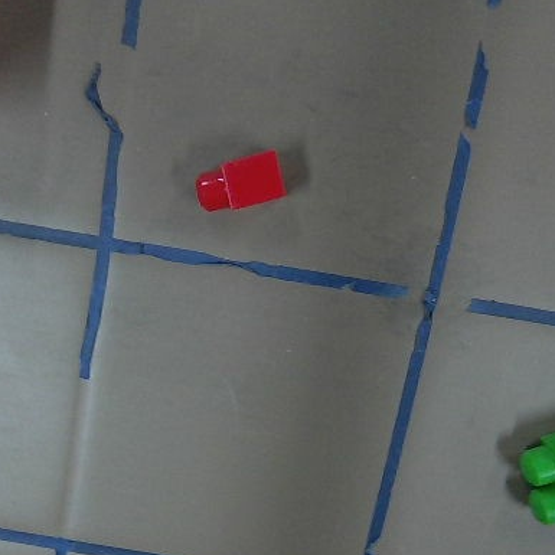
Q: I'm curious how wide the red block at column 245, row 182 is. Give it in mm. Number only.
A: 30
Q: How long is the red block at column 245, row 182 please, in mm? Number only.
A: 56
